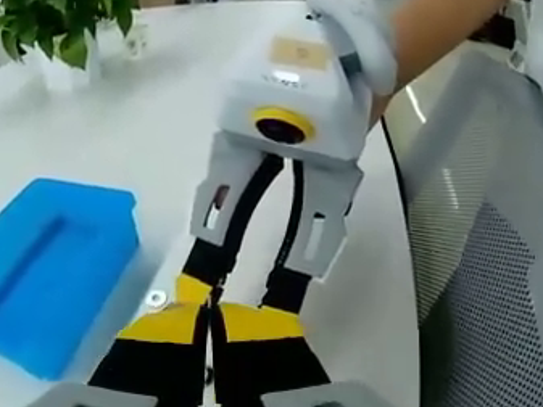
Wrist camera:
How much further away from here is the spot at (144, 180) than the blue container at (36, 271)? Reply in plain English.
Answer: Looks like 11.5 centimeters.
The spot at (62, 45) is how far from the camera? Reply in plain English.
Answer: Looks like 48.3 centimeters.
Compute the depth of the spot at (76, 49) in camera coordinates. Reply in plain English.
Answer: Approximately 49.4 centimeters.
